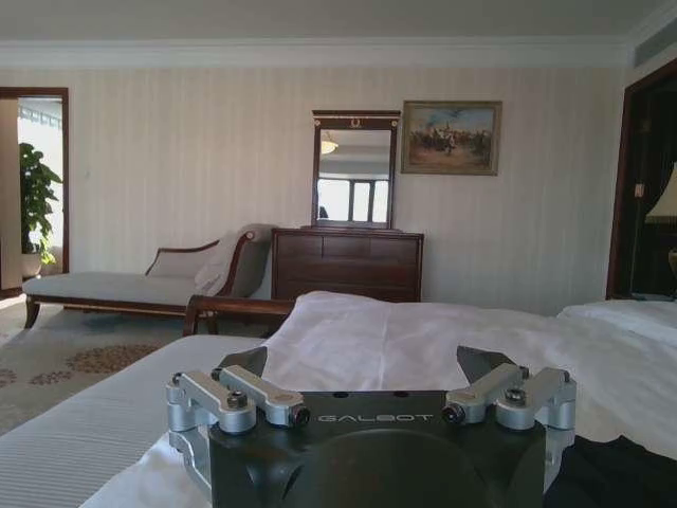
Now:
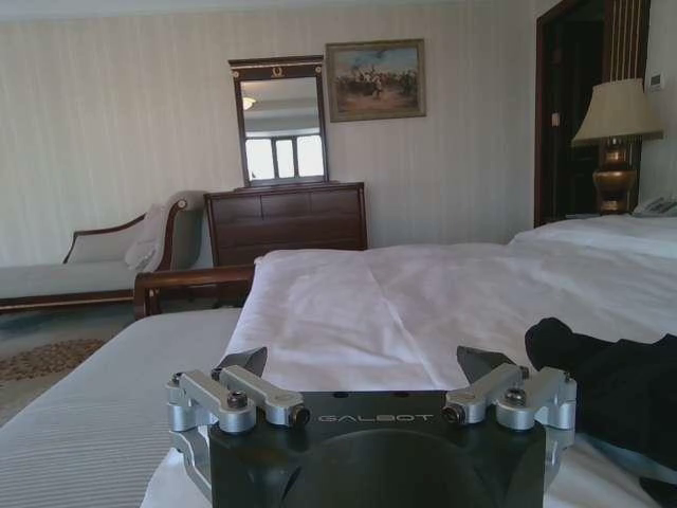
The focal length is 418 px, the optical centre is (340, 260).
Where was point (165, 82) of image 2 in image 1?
[255, 125]
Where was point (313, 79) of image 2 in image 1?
[388, 132]
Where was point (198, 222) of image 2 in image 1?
[264, 254]
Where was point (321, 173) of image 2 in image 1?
[384, 220]
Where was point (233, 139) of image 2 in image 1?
[307, 181]
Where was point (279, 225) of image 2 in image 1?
[337, 266]
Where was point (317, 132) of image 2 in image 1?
[389, 181]
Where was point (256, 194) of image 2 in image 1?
[319, 233]
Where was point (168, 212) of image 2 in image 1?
[237, 241]
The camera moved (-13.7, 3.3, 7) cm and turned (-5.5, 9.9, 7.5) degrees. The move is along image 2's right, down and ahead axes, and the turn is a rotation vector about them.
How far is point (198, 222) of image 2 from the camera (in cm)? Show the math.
In image 1: (264, 254)
Lens distortion: small
Corrected for the turn = (264, 254) rotated by (5.5, -9.9, -7.5) degrees = (183, 228)
Parallax in x = 183 - 198 = -15 px
Pixels from centre = 183 - 340 = -157 px
Depth = (focal length * move right - pixels from centre * move ahead) / parallax = (418 * (-13.7) - (-157) * 7) / (-15) = (-5726.6 - (-1099)) / (-15) = -4627.6 / (-15) = 308.5 cm
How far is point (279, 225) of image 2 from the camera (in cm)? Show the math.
In image 1: (337, 266)
Lens distortion: small
Corrected for the turn = (337, 266) rotated by (5.5, -9.9, -7.5) degrees = (262, 231)
Parallax in x = 262 - 279 = -17 px
Pixels from centre = 262 - 340 = -78 px
Depth = (focal length * move right - pixels from centre * move ahead) / parallax = (418 * (-13.7) - (-78) * 7) / (-17) = (-5726.6 - (-546)) / (-17) = -5180.6 / (-17) = 304.7 cm
